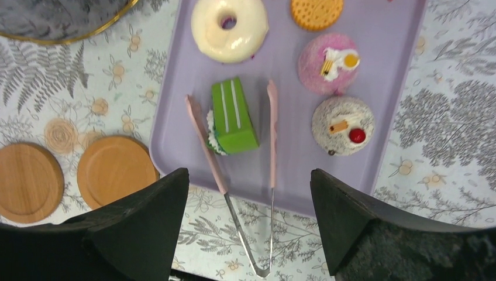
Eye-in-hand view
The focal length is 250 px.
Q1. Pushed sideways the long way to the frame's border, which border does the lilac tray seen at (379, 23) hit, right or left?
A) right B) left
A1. B

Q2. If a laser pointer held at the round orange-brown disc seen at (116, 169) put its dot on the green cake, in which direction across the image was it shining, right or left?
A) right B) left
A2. A

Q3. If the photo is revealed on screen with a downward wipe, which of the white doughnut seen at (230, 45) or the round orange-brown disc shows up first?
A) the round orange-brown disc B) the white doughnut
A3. B

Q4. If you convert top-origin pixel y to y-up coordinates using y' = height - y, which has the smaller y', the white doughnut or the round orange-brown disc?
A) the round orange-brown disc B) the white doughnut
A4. A

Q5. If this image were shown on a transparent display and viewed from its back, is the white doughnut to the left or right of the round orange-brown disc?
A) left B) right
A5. A

